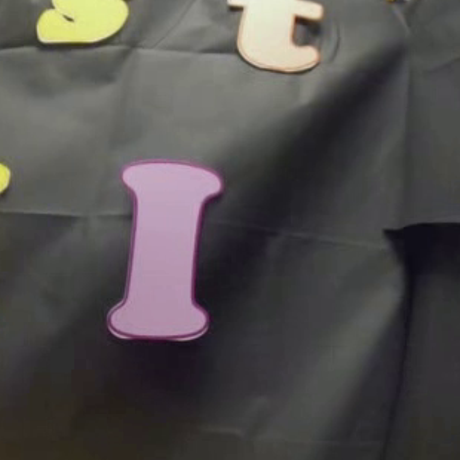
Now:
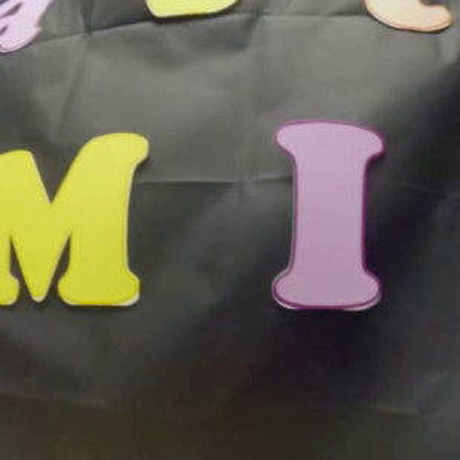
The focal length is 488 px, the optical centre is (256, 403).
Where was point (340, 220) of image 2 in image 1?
[173, 256]
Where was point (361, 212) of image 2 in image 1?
[193, 249]
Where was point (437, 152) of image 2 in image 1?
[276, 191]
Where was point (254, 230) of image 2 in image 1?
[95, 264]
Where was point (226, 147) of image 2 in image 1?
[79, 181]
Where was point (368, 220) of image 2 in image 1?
[200, 256]
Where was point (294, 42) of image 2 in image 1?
[160, 77]
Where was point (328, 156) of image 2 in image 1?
[168, 195]
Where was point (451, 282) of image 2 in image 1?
[280, 314]
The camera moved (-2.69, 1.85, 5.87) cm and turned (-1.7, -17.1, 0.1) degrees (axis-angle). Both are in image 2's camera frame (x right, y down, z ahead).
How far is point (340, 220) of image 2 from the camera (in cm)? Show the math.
Same point in image 1: (173, 256)
Lens distortion: too large to triangulate
Depth by eye ≈ 66.0 cm
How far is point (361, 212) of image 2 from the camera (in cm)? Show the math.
Same point in image 1: (193, 249)
Lens distortion: too large to triangulate
Depth by eye ≈ 65.4 cm
